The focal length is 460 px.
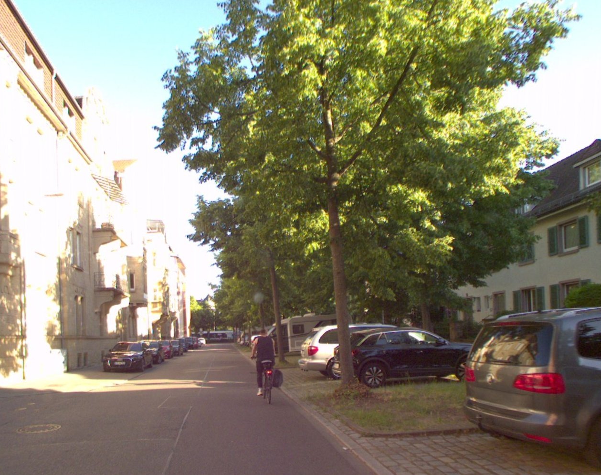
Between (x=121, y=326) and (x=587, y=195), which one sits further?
(x=121, y=326)

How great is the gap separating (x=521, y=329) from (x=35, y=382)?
1548 cm

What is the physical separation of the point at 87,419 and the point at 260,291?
25582 mm

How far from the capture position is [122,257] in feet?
115

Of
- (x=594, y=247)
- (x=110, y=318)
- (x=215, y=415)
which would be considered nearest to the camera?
(x=215, y=415)

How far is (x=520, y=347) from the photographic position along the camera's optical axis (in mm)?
5384

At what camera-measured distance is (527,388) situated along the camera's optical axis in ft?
17.0

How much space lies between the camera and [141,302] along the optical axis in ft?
117

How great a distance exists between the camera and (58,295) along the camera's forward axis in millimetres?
20468

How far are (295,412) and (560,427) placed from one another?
4687mm

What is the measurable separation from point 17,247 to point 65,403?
828cm

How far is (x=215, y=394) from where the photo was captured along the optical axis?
37.3 ft

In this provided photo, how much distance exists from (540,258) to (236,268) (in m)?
15.4

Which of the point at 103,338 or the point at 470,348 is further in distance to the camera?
the point at 103,338

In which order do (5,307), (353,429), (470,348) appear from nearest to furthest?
(470,348) < (353,429) < (5,307)

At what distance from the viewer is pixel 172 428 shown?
671cm

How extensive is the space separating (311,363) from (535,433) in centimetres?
1024

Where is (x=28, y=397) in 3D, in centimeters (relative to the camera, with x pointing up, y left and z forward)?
(-432, 766, 1144)

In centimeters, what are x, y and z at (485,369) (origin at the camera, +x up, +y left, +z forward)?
(-156, -214, 576)

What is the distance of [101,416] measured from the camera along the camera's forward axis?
26.5ft

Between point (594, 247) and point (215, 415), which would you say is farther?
point (594, 247)

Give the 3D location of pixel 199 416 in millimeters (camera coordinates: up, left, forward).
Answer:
(-3221, 1855, 7989)

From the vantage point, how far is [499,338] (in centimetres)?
591
